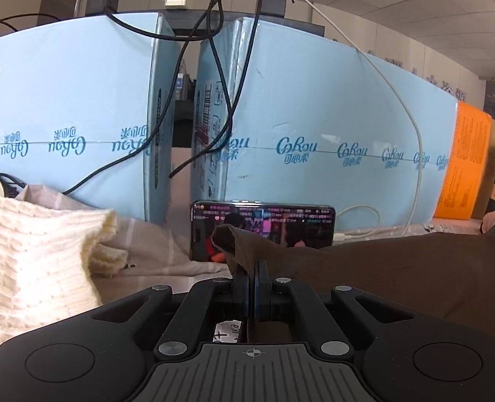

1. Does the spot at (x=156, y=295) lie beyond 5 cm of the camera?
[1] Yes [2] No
1
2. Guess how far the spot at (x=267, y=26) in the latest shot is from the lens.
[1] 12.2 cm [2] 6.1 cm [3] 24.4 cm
3
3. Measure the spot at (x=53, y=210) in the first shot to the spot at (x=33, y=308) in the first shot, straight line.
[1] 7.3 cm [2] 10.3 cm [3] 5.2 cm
2
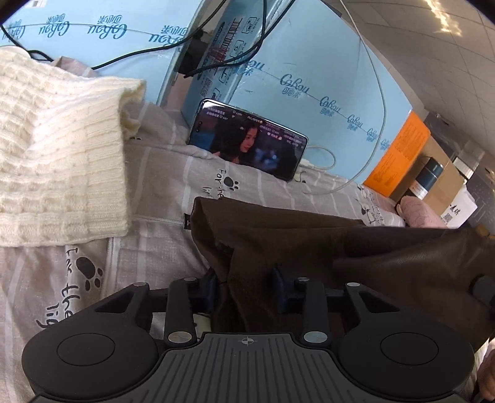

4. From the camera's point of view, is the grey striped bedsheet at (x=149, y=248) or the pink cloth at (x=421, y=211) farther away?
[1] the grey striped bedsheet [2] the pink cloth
2
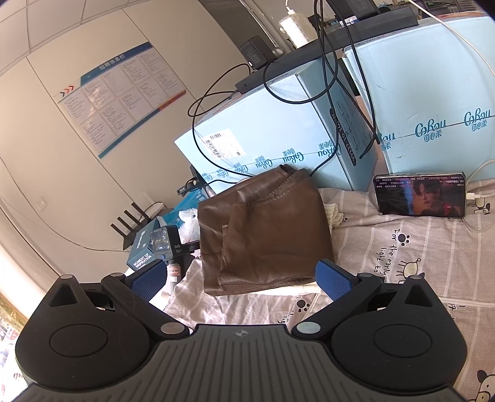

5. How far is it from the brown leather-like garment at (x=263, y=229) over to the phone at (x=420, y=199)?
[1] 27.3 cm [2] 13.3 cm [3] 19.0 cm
1
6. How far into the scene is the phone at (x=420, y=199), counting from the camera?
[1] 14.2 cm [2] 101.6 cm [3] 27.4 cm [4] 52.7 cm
3
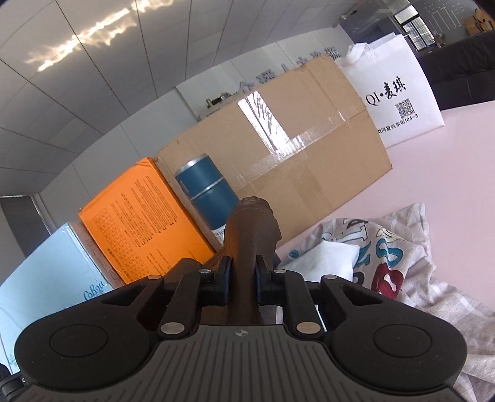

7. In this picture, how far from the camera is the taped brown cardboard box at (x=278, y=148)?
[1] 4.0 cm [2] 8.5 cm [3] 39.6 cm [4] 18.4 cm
3
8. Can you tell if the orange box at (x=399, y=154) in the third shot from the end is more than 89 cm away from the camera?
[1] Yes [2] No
2
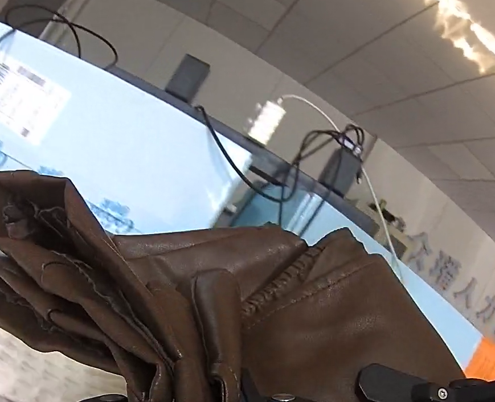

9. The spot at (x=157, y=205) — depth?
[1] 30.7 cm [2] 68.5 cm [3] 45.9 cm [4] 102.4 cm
3
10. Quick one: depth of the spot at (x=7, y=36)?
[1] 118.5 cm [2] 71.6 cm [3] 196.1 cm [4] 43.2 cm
4
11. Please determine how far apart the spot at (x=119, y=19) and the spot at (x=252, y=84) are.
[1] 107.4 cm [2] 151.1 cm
2
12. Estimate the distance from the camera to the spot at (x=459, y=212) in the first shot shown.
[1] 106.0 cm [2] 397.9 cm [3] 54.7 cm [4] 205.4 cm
3
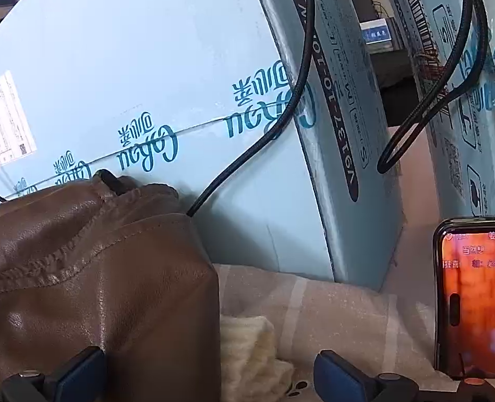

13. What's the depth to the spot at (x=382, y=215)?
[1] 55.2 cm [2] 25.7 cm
2
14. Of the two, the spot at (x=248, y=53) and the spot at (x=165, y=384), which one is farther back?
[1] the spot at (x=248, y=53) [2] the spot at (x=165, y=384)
1
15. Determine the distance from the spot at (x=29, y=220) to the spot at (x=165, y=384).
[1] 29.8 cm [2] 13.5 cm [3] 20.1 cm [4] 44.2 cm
2
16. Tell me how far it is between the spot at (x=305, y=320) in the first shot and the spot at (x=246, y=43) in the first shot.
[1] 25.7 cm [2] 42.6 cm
1
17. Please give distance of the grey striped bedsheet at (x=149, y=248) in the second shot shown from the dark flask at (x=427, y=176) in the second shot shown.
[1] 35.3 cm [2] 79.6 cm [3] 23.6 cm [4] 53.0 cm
2
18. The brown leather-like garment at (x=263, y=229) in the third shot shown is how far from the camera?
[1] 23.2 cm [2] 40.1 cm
2
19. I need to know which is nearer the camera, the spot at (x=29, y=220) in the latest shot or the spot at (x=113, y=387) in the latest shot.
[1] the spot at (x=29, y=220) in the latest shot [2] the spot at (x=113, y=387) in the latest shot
2
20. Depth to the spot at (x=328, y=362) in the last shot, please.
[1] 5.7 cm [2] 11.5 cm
2
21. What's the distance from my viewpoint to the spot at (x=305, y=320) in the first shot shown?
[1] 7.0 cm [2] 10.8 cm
1
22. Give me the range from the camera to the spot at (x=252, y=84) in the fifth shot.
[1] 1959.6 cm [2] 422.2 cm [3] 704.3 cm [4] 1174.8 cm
2
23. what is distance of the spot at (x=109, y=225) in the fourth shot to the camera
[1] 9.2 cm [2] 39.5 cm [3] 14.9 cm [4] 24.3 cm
2
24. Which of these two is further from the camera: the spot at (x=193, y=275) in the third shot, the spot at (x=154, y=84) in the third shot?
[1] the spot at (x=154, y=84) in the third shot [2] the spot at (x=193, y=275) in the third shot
1
